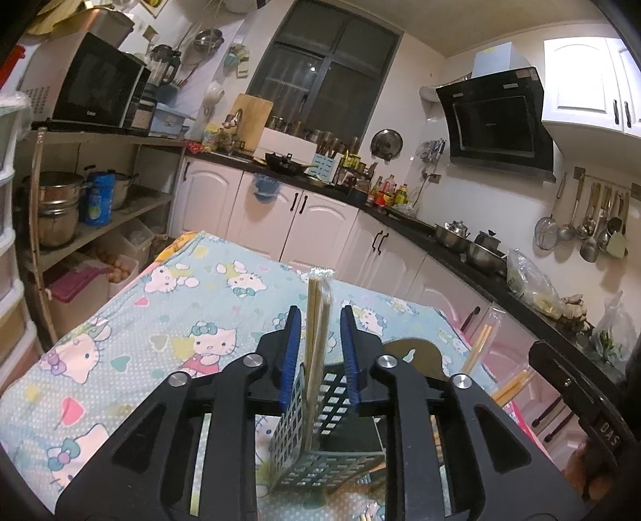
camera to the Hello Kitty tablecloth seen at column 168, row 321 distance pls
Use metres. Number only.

0.30

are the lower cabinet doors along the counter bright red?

No, they're not

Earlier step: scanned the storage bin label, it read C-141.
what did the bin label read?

C-141

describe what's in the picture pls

A gripper reaches toward a plastic basket holding chopsticks on a cartoon-print tablecloth, with pale cabinets, a dark counter, pots and hanging utensils behind.

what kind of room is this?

a home kitchen

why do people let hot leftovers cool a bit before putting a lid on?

It lets steam escape so less condensation makes the food soggy.

